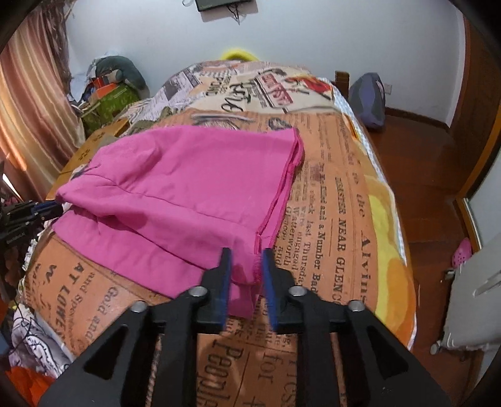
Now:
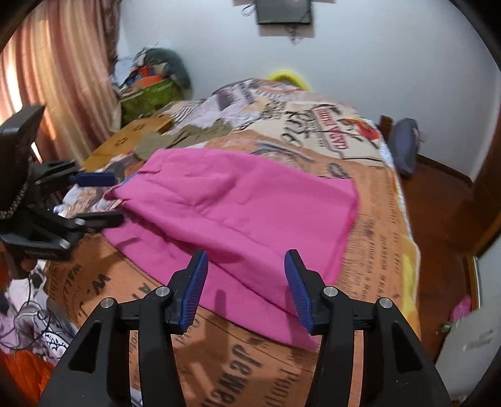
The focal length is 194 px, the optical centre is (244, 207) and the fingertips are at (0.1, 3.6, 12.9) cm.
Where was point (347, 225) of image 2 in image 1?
[288, 172]
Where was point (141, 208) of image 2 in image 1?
[72, 197]
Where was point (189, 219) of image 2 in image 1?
[113, 197]
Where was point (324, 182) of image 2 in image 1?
[258, 134]
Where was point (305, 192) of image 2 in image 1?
[238, 149]
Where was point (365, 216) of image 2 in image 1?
[313, 161]
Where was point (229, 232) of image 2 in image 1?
[149, 200]
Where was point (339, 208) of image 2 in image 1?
[278, 157]
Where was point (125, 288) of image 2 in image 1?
[65, 271]
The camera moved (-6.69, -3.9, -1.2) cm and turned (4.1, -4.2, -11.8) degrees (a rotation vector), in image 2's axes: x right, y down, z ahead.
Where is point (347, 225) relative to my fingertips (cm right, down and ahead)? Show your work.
Same point in image 1: (288, 172)
Lens distortion: too large to triangulate
Estimated depth ≈ 24.4 cm
Right of the camera ≈ 14.4 cm
Down from the camera ≈ 2.5 cm
From the fingertips = (right, down, depth) - fingertips = (14.4, 2.5, 24.4) - (0.1, 3.6, 12.9) = (14.3, -1.1, 11.5) cm
Between the fingers? no
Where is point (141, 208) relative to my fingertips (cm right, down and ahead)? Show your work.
Same point in image 1: (72, 197)
Lens distortion: too large to triangulate
Estimated depth ≈ 18.3 cm
Right of the camera ≈ -10.9 cm
Down from the camera ≈ 0.1 cm
From the fingertips = (right, down, depth) - fingertips = (-10.9, 0.1, 18.3) - (0.1, 3.6, 12.9) = (-11.0, -3.5, 5.4) cm
Between the fingers? no
